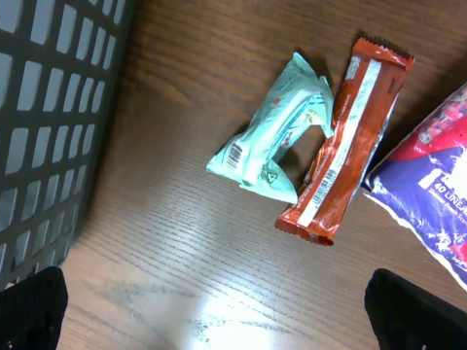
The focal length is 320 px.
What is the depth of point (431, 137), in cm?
22.2
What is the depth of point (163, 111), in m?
0.303
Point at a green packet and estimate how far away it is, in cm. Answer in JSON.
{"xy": [296, 106], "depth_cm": 23.9}
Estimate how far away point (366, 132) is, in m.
0.244
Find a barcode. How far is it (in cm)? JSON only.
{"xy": [331, 174], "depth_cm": 26.0}
